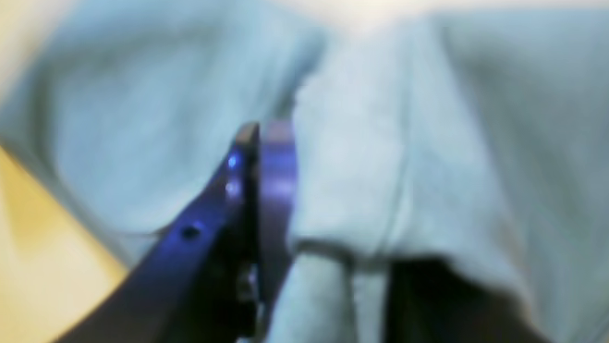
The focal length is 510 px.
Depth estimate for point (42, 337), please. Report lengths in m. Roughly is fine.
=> roughly 0.26 m
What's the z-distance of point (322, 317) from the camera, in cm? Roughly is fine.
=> roughly 9 cm
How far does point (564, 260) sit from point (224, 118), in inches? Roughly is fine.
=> roughly 7 in
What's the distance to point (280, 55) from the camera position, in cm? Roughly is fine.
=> roughly 28 cm
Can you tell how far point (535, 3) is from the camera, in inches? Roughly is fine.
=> roughly 11 in
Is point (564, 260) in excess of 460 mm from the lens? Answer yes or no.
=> no
